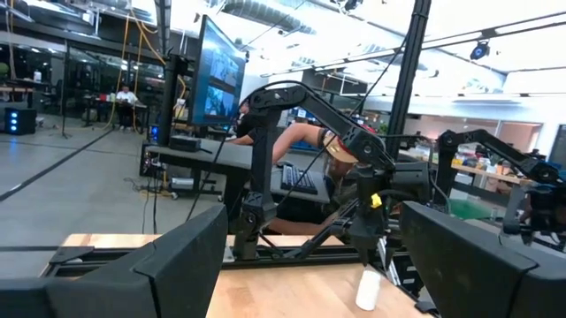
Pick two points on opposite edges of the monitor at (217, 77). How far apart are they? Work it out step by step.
Physical size ≈ 40.8 cm
Edges: (210, 123), (225, 35)
Size in pixels = √((225 − 210)² + (123 − 35)²) = 89 px
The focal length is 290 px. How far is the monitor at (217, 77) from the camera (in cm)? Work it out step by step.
Depth = focal length × physical size ÷ size in pixels = 290 × 40.8 ÷ 89 = 132.9 cm
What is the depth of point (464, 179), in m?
3.871
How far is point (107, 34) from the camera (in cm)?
542.7
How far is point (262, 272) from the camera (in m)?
0.680
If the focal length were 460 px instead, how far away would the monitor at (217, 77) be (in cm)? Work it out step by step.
Depth = focal length × physical size ÷ size in pixels = 460 × 40.8 ÷ 89 = 210.9 cm
